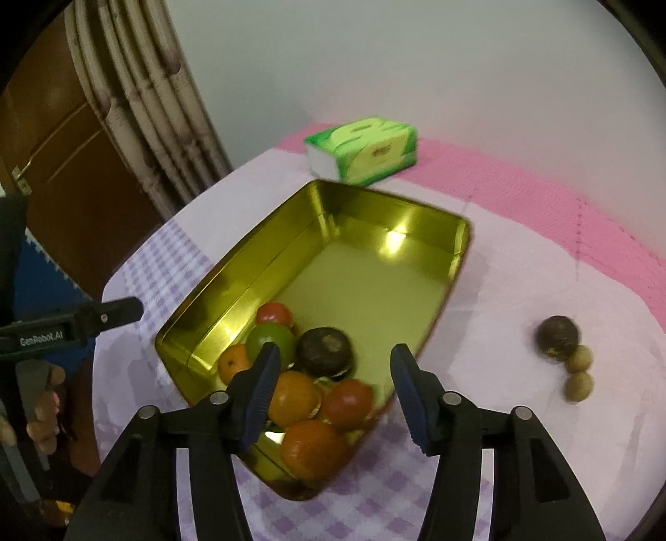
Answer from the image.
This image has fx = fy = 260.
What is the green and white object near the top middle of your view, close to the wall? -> It looks like a pack of tissues.
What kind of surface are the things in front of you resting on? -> A table covered with a cloth
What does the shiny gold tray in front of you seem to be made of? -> Shiny metal
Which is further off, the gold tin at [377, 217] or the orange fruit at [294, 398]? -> gold tin
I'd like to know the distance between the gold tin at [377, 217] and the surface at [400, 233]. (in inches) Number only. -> 1.1
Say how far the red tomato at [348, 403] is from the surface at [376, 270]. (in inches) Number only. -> 4.9
